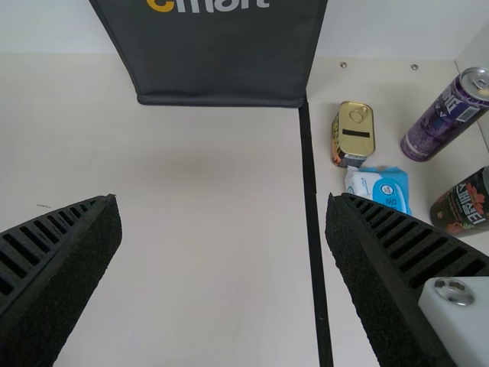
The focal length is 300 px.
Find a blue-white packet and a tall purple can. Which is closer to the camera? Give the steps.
Blue-white packet: pixel (384, 186), depth ≈ 42.3 cm
Tall purple can: pixel (462, 102), depth ≈ 38.1 cm
Compare the depths: 38.1 < 42.3
Answer: tall purple can
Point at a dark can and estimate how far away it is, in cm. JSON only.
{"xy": [461, 212], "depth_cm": 39.5}
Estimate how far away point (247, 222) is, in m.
0.453
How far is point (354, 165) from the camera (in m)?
0.481
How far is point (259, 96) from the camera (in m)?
0.532
